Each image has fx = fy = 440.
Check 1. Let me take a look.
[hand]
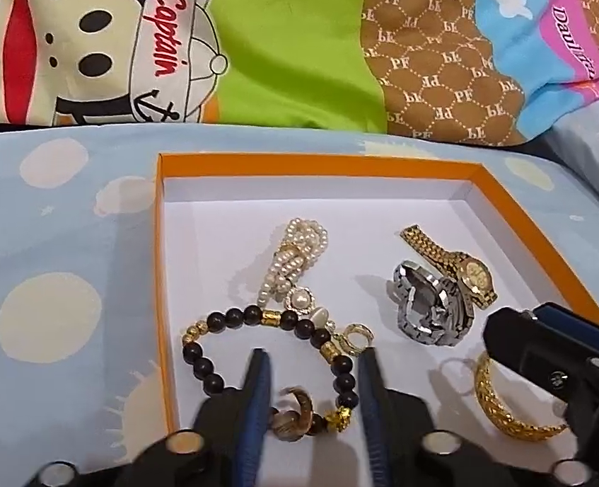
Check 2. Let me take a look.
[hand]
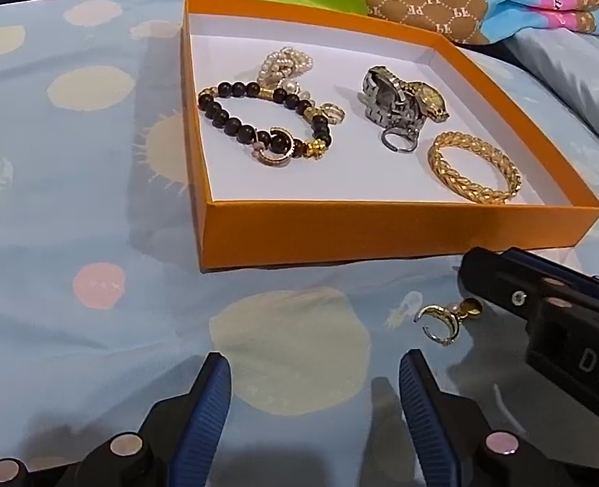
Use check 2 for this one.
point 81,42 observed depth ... 0.238 meters
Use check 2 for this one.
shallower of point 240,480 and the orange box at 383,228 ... point 240,480
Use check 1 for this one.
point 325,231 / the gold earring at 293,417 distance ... 0.110 meters
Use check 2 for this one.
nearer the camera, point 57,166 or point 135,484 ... point 135,484
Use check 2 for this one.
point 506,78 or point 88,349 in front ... point 88,349
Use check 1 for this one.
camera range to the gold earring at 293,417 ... 0.150 meters
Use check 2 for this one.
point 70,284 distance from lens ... 0.135 meters
